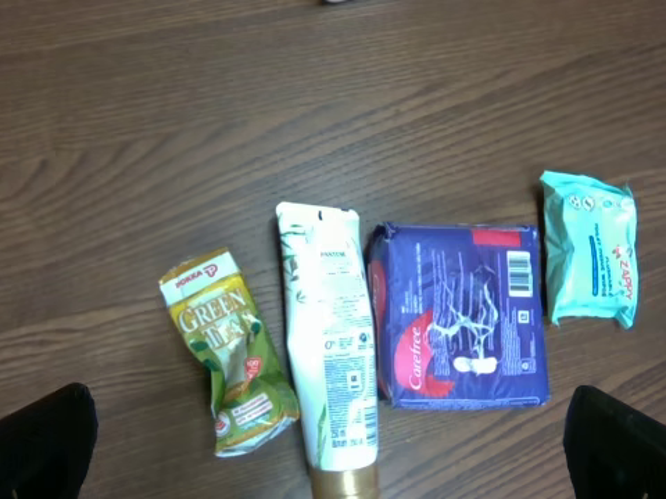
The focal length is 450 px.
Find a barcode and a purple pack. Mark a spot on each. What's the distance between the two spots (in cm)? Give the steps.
Barcode: at (521, 283), depth ≈ 31.9 cm
Purple pack: at (453, 272), depth ≈ 31.3 cm
Gap across the image ≈ 5.1 cm
Depth gap = 31.9 − 31.3 = 0.6 cm
Straight-line distance = √(gap across the image² + depth gap²) = √(5.1² + 0.6²) = 5.1 cm
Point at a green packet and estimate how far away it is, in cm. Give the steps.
Position in the image: (208, 302)
Edge pixels: (199, 257), (262, 444)
Size in the image = √((262 − 199)² + (444 − 257)²) = 197 px
Real size ≈ 13.0 cm
Depth = focal length × real size ÷ size in the image = 450 × 13.0 ÷ 197 = 29.7 cm
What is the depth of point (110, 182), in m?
0.348
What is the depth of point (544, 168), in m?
0.399
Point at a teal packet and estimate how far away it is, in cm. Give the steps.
Position in the image: (588, 207)
Edge pixels: (588, 178), (591, 317)
Size in the image = √((591 − 588)² + (317 − 178)²) = 139 px
Real size ≈ 11.6 cm
Depth = focal length × real size ÷ size in the image = 450 × 11.6 ÷ 139 = 37.6 cm
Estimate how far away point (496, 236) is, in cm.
32.3
